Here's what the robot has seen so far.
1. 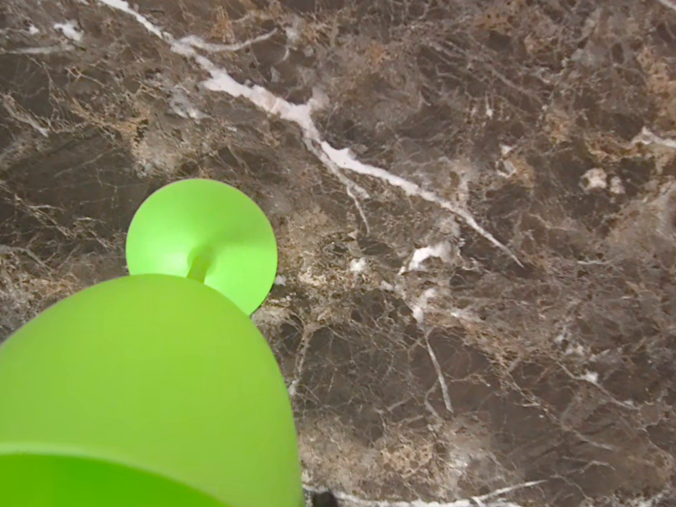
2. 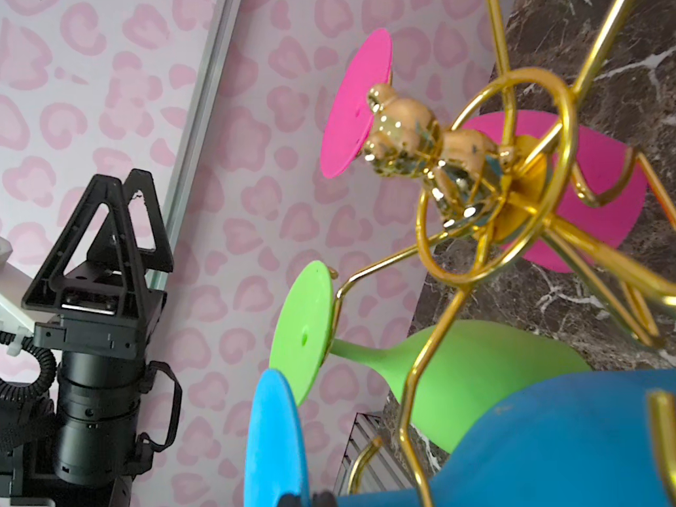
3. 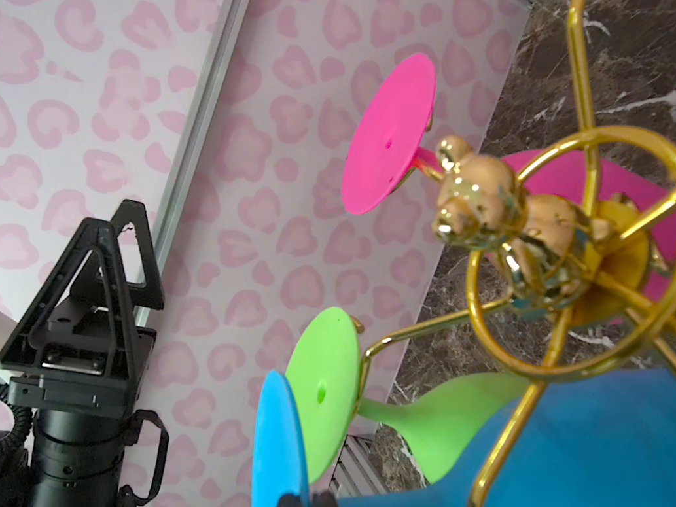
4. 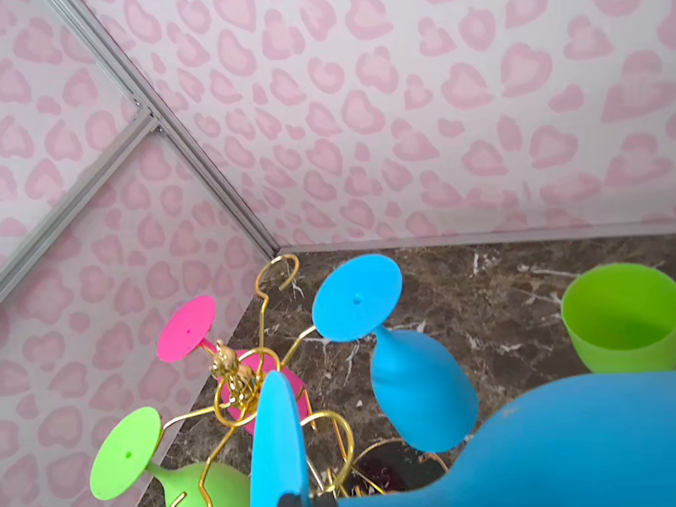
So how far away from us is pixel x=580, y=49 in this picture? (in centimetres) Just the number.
51.1
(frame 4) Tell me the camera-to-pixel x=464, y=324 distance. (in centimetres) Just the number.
64.5
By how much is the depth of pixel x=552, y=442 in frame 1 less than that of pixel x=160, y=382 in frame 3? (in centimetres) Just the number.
35.1
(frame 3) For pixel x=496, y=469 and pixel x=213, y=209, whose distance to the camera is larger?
pixel x=213, y=209
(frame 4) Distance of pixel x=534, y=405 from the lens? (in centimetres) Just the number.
14.6
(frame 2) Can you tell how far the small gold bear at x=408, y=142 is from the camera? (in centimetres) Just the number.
13.0
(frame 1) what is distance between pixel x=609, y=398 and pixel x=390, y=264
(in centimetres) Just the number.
16.2
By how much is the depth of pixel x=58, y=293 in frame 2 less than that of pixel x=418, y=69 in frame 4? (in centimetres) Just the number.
37.0
